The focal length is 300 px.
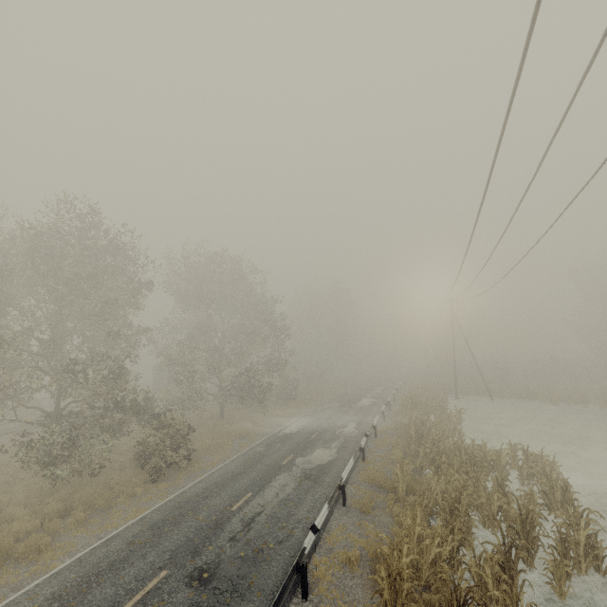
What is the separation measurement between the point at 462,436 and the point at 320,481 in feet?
39.7

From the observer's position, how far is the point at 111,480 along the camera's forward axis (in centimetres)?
1569

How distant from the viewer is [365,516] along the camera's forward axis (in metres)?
12.0

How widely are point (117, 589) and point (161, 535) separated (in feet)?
8.17

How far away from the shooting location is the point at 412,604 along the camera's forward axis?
23.7ft

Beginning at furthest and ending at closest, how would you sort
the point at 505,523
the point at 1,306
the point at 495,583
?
the point at 1,306, the point at 505,523, the point at 495,583

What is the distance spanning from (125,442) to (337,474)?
17.5m

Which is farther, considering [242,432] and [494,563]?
[242,432]

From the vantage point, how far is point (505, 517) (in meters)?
11.6

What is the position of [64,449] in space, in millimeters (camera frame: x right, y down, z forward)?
(-11550, 7049, 14695)

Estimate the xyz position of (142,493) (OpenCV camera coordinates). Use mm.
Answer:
(-7879, 9320, 14875)

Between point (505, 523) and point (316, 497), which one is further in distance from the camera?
point (316, 497)

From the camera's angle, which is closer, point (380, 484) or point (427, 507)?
point (427, 507)

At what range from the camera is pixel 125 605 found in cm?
786

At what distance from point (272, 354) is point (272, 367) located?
1.54 metres

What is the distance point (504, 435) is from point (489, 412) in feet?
26.8

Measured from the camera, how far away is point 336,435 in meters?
22.2

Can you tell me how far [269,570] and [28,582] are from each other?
7.34m

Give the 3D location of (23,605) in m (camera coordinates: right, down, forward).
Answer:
(-7.50, 8.08, 8.12)

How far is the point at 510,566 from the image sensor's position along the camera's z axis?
26.0 feet

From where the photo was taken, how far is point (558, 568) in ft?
26.8

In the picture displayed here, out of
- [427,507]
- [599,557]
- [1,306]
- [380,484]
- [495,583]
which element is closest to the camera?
[495,583]
